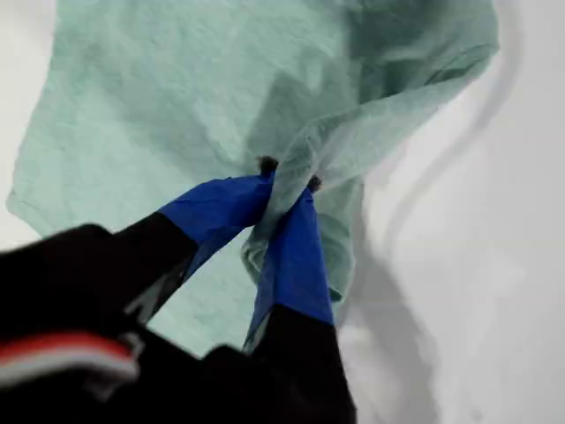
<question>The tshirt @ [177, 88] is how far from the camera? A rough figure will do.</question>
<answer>26 centimetres, roughly.</answer>
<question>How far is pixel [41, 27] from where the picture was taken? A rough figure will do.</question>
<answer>It's about 29 centimetres away.</answer>
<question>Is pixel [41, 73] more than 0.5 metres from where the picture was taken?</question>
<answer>no</answer>
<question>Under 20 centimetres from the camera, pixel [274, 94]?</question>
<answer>no</answer>
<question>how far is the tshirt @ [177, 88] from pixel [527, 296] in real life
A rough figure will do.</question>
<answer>It comes to 23 centimetres.</answer>
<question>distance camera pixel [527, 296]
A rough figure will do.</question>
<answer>23 centimetres from the camera.</answer>
